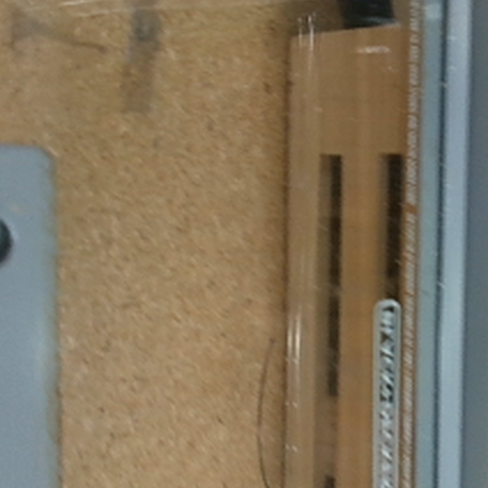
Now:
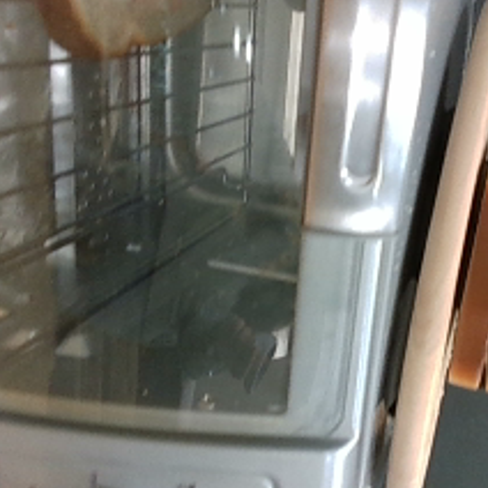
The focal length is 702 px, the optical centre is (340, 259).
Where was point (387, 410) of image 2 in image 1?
out of view
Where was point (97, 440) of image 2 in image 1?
out of view
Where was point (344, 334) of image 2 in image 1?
out of view
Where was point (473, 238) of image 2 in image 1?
out of view
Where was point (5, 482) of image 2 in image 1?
out of view
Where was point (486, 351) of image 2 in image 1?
out of view
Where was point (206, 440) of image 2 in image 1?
out of view
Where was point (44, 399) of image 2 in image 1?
out of view
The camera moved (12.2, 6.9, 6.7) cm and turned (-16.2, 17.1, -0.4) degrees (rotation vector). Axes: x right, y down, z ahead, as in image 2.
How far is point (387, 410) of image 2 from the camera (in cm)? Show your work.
Same point in image 1: out of view, so can't triangulate
Depth ≈ 25.1 cm
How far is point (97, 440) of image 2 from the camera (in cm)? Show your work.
Same point in image 1: out of view, so can't triangulate
Depth ≈ 21.4 cm
